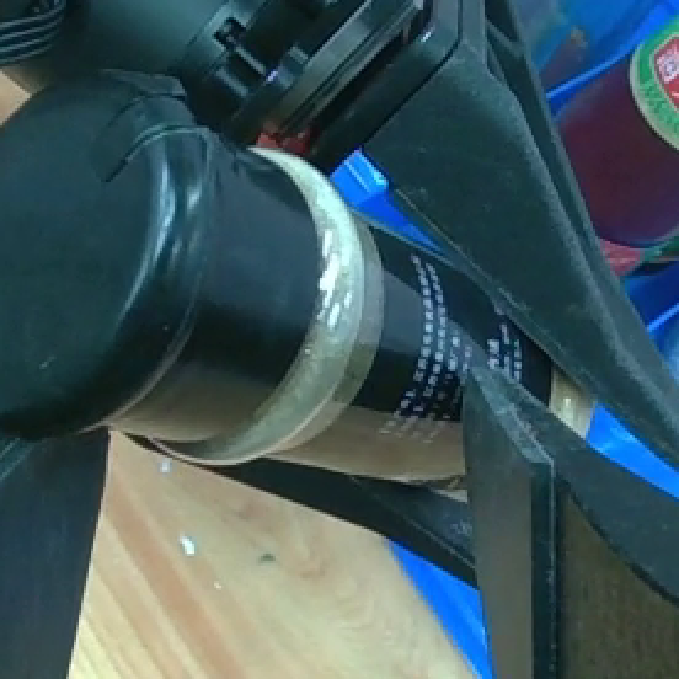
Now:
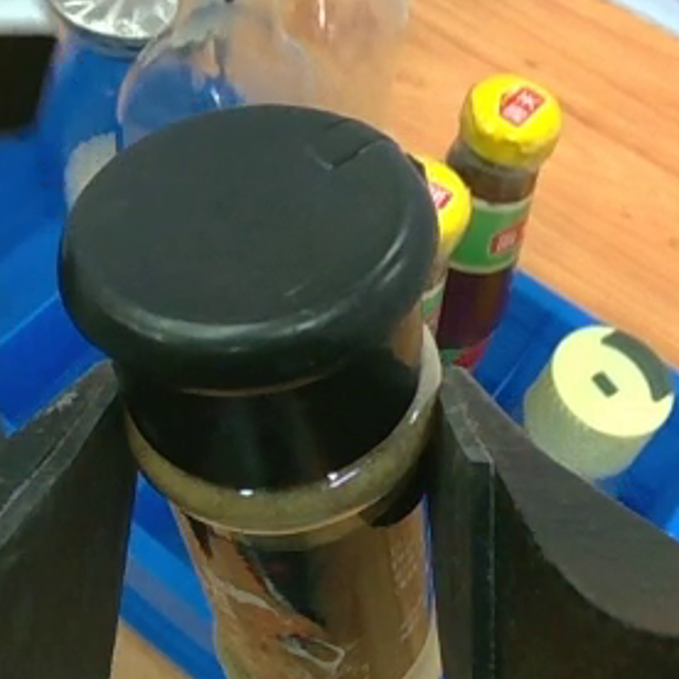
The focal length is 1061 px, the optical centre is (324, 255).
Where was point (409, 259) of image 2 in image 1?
moved
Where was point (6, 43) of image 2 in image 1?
out of view
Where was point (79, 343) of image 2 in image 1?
hidden
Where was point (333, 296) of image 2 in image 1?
moved
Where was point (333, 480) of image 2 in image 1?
moved
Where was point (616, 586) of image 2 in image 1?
on the gripper
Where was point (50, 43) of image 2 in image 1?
out of view
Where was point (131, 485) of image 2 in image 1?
on the gripper
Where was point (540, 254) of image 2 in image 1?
out of view
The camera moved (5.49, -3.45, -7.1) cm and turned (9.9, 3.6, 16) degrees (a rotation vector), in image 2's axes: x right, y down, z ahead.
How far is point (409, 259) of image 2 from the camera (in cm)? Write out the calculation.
Same point in image 1: it moved, so can't triangulate
Depth ≈ 10.7 cm
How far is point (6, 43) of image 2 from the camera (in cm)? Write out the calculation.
Same point in image 1: out of view, so can't triangulate
Depth ≈ 25.4 cm
